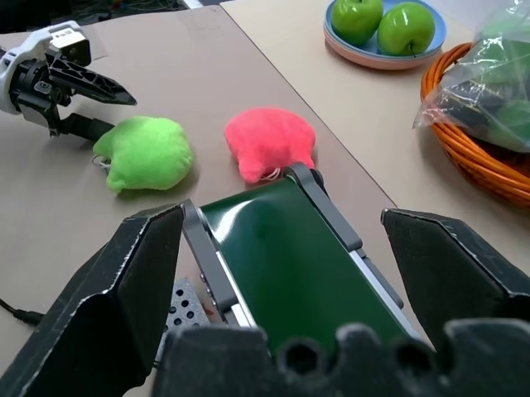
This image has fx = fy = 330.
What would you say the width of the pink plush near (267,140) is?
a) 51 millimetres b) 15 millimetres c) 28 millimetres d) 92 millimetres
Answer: d
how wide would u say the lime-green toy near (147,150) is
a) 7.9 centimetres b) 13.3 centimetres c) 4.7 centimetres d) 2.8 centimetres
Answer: a
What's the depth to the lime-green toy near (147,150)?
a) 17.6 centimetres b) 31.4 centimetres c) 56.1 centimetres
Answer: b
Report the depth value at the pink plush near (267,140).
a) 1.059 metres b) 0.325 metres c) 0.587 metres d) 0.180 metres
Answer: b
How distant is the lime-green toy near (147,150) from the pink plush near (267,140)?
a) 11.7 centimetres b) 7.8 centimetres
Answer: a
